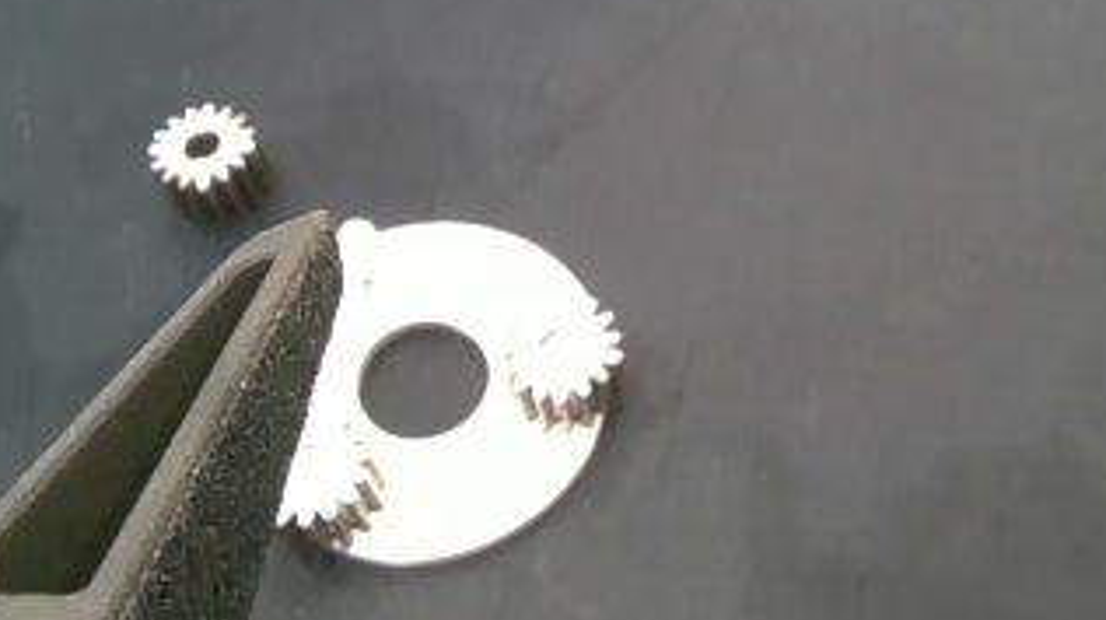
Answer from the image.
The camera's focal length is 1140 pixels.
(1) Any idea how wide the smaller gear at (565, 362) is (centimetres)?
Solution: 4.0 cm
(2) Report the depth value at the smaller gear at (565, 362). Measure in centimetres.
Solution: 40.6 cm
